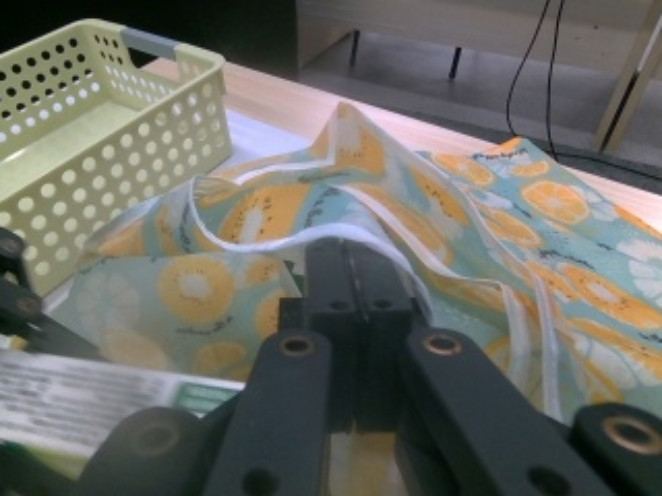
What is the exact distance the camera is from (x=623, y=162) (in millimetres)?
1375

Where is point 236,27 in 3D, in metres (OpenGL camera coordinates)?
(-0.243, 0.569, -1.141)

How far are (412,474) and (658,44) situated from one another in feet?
4.835

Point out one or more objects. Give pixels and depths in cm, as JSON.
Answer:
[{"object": "bag", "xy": [381, 249], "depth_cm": 10.9}]

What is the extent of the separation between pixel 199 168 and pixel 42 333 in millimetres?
237

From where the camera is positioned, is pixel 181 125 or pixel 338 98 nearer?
pixel 181 125

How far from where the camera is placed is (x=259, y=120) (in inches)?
17.95

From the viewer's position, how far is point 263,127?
41.4 centimetres

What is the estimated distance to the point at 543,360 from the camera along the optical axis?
15.8 centimetres

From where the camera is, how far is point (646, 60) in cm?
120.9

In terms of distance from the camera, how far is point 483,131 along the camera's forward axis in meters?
1.539

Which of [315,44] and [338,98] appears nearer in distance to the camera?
[338,98]

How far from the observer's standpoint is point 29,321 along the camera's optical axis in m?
0.143

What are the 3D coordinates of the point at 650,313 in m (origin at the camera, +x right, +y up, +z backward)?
(0.175, -0.036, -0.258)

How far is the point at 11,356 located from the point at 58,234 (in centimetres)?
16.8

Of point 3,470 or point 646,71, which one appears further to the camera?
point 646,71

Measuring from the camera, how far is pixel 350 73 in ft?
6.169

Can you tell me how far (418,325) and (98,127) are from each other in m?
0.449
